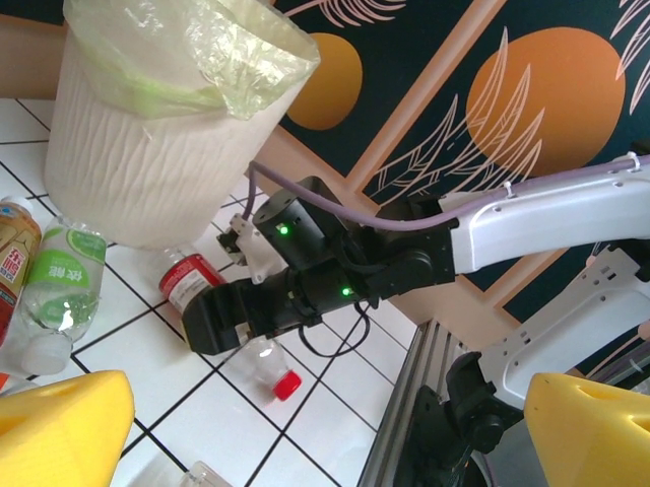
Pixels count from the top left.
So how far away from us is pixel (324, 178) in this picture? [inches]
32.5 inches

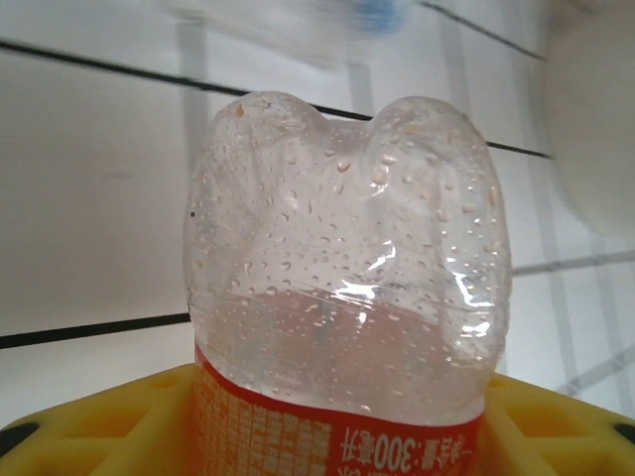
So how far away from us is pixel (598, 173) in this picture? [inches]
13.0 inches

